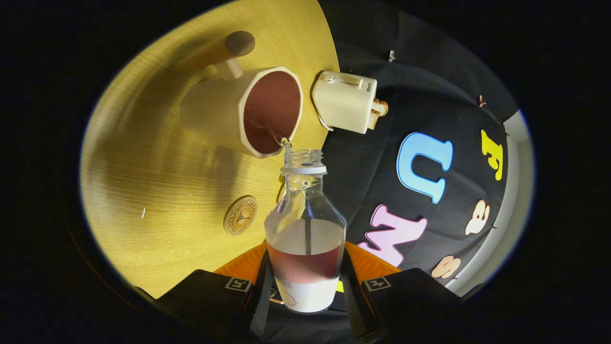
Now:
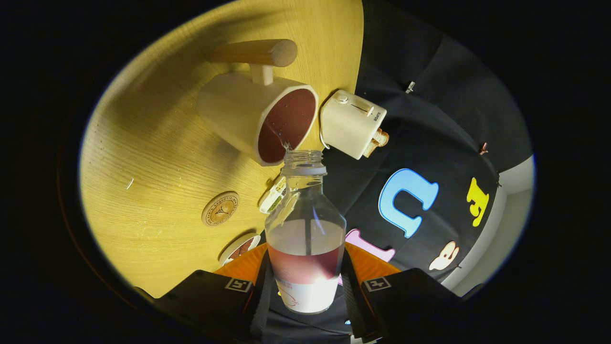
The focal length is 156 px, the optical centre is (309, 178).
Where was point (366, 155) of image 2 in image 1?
[371, 127]
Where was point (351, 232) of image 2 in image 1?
[377, 209]
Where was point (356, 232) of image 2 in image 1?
[383, 208]
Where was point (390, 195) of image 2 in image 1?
[406, 162]
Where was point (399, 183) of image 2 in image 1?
[412, 148]
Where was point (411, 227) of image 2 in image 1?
[437, 191]
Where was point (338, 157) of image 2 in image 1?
[344, 137]
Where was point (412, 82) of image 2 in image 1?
[391, 51]
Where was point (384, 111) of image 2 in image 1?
[373, 80]
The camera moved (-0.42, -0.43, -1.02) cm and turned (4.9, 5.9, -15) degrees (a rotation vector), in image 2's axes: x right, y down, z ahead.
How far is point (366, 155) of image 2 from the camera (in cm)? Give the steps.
Match in image 1: (371, 127)
Lens distortion: too large to triangulate
Estimated depth ~ 47.2 cm
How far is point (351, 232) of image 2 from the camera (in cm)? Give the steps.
Match in image 1: (377, 209)
Lens distortion: too large to triangulate
Estimated depth ~ 61.4 cm
